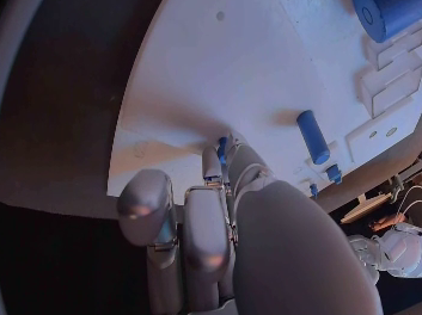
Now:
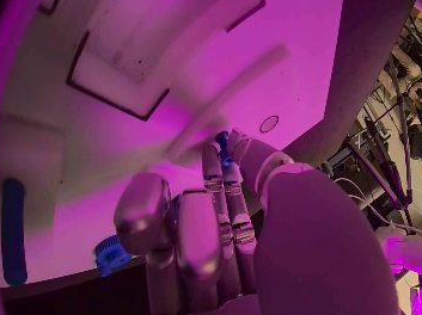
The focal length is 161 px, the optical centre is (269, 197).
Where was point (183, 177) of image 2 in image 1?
[342, 154]
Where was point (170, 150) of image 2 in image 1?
[350, 136]
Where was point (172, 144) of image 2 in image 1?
[352, 133]
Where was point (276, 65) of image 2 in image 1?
[404, 104]
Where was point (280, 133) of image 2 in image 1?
[391, 139]
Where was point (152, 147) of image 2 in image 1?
[346, 131]
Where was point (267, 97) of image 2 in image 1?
[396, 118]
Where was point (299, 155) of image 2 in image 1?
[390, 160]
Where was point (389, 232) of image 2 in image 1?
out of view
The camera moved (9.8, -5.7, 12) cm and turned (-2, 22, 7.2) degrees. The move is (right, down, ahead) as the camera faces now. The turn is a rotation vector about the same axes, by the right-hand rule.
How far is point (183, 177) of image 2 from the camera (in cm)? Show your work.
In image 1: (342, 154)
Lens distortion: too large to triangulate
Depth ~ 14.7 cm
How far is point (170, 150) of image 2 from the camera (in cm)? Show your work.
In image 1: (350, 136)
Lens distortion: too large to triangulate
Depth ~ 10.9 cm
